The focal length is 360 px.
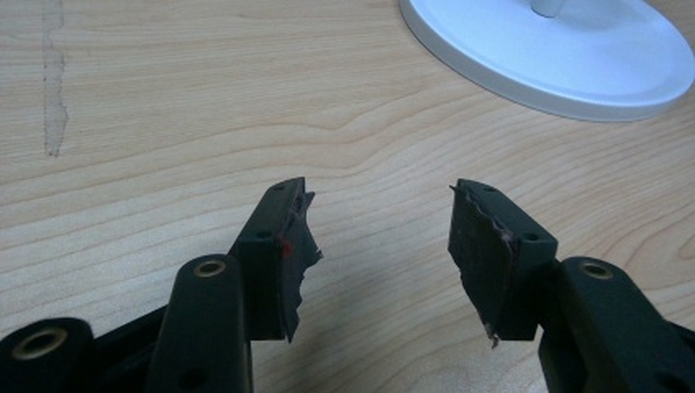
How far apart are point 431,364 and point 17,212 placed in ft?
0.53

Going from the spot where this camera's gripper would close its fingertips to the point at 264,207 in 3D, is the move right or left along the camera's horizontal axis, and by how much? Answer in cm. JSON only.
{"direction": "left", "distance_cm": 3.0}

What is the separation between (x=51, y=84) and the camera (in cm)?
17.1

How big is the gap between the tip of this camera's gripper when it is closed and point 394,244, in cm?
3.5

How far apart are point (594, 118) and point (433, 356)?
0.565 feet

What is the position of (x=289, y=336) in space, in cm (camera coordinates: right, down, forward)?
(-1.3, 3.2, 8.0)

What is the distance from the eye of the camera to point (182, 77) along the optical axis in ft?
0.61

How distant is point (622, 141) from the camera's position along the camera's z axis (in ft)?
0.65

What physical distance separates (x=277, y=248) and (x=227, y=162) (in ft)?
0.32

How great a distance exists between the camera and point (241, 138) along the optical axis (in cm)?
16.6

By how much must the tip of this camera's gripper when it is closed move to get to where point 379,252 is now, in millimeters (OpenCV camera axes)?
(3, 15, 29)

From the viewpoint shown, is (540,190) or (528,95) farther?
(528,95)

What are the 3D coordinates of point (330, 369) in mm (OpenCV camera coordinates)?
(-6, 57, 116)

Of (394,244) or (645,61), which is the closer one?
(394,244)

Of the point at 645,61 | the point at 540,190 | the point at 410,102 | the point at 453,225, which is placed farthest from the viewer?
the point at 645,61

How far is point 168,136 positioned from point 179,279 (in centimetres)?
11.5

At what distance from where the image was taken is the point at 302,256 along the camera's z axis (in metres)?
0.09

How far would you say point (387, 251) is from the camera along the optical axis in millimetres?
143

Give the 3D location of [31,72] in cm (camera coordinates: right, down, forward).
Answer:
(-15.5, -6.1, 17.3)

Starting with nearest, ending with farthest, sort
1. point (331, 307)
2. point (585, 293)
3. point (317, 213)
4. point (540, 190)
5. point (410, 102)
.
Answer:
point (585, 293) → point (331, 307) → point (317, 213) → point (540, 190) → point (410, 102)

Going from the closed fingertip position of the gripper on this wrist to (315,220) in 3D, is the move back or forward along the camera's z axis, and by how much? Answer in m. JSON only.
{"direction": "forward", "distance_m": 0.033}

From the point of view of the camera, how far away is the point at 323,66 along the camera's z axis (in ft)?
0.67

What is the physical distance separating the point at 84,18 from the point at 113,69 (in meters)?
0.05

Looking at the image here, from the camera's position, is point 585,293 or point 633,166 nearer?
point 585,293

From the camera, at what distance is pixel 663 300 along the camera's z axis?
146 mm

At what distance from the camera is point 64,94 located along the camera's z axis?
168 mm

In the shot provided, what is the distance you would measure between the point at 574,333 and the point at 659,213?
0.16 metres
